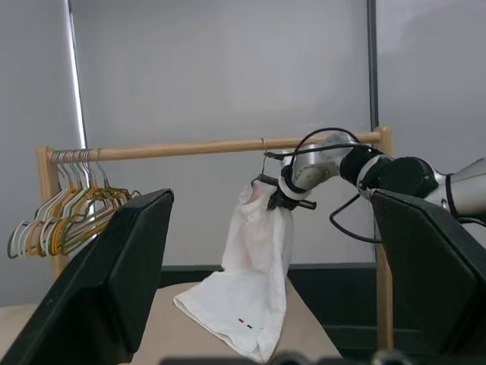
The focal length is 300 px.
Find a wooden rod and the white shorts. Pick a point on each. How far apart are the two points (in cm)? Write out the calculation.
Wooden rod: at (182, 148), depth ≈ 70.9 cm
White shorts: at (255, 289), depth ≈ 61.3 cm
Gap across the image ≈ 34.3 cm
Depth gap = 70.9 − 61.3 = 9.6 cm
Distance = √(gap across the image² + depth gap²) = √(34.3² + 9.6²) = 35.6 cm
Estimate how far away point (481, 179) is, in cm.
30.1
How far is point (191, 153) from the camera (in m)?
0.71
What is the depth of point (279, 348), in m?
0.45
